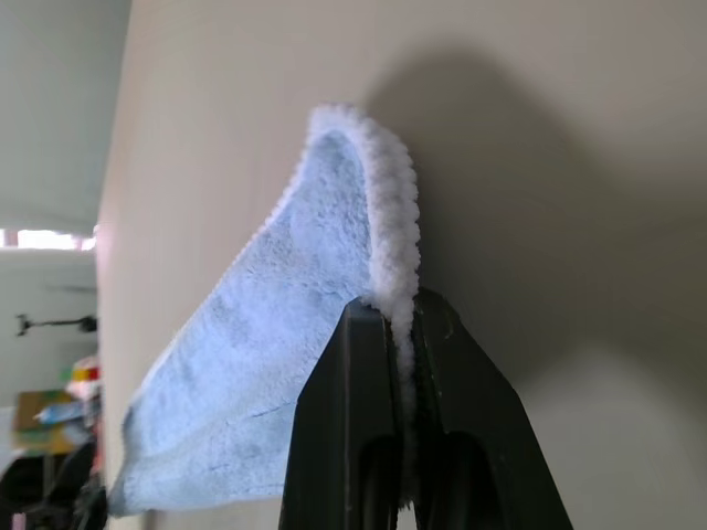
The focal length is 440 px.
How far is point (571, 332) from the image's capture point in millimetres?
83

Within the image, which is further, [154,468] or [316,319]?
[154,468]

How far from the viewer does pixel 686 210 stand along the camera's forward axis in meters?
0.07

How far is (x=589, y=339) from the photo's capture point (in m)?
0.08

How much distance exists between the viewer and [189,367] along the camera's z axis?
8.15 inches

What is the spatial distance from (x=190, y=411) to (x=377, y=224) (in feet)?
0.57

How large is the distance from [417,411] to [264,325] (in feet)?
0.29

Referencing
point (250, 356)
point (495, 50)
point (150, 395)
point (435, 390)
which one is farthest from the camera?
point (150, 395)

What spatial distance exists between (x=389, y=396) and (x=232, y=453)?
12.5cm

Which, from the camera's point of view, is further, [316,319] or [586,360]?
[316,319]

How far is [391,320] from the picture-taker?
77 millimetres

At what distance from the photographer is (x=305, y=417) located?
6.3 cm

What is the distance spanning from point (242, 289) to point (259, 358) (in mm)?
25

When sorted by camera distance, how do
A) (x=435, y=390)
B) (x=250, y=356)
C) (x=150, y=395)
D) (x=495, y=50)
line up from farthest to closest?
(x=150, y=395) > (x=250, y=356) > (x=495, y=50) > (x=435, y=390)

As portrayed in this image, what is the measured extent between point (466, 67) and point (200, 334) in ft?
0.50

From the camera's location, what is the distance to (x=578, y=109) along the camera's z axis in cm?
8.0

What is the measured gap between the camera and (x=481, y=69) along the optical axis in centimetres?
9.5

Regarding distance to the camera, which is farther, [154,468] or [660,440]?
[154,468]

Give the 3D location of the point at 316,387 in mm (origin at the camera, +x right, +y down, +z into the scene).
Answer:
(-5, 19, 67)

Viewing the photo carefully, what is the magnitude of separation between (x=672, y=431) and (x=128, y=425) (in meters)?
0.31

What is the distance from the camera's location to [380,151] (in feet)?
0.31

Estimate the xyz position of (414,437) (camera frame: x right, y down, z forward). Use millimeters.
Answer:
(10, 26, 66)

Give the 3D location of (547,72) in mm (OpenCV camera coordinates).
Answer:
(39, -38, 85)
